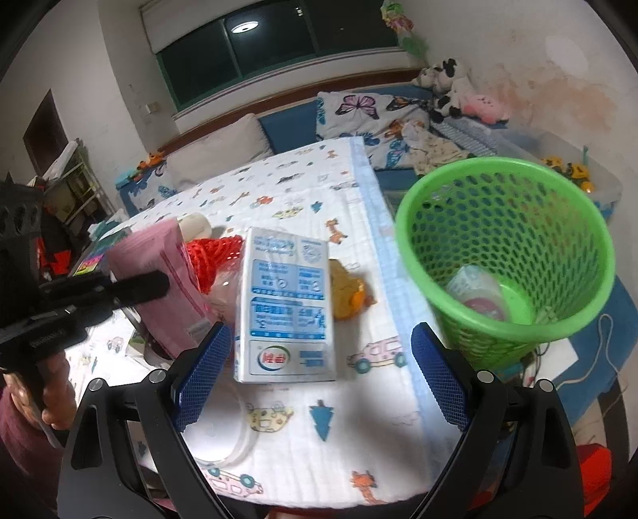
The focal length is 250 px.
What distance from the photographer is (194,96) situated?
64.98 inches

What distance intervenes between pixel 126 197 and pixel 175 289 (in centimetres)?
181.2

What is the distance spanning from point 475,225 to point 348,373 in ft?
1.03

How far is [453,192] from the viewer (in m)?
0.31

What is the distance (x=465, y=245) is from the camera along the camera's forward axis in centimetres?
36.4

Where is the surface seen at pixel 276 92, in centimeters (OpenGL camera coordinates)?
(-35.6, 131.7, -161.5)

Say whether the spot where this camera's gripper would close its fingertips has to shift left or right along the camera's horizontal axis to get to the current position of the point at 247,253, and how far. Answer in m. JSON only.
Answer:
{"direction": "left", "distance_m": 0.051}

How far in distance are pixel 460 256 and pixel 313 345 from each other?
0.34m

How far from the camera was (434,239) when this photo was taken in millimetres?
331

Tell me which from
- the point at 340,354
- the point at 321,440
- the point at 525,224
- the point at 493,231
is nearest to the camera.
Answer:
the point at 321,440

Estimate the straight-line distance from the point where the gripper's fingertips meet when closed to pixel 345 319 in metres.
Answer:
0.09

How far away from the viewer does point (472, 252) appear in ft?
1.22

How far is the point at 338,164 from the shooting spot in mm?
464

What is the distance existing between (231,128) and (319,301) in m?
1.28

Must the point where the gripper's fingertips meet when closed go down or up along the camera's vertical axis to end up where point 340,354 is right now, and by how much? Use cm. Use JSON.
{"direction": "down", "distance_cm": 4.2}

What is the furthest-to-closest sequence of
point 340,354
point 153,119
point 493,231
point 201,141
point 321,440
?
point 153,119, point 201,141, point 493,231, point 340,354, point 321,440

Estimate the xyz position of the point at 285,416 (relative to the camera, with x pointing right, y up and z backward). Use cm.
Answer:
(-2.7, -12.3, -16.0)

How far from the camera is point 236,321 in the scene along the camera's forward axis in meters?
0.15

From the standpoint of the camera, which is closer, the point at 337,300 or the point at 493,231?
the point at 337,300

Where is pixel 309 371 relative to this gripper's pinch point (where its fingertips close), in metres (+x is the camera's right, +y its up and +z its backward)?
(-0.008, -0.036, -0.016)

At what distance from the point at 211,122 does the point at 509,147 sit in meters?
1.70

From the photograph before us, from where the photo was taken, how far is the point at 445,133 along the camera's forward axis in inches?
39.34

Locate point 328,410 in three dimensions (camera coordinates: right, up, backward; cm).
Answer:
(0.6, -11.3, -15.8)

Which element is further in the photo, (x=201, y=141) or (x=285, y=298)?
(x=201, y=141)

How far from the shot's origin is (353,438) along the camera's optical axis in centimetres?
13.7

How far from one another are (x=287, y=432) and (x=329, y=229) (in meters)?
0.24

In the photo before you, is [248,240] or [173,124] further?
[173,124]
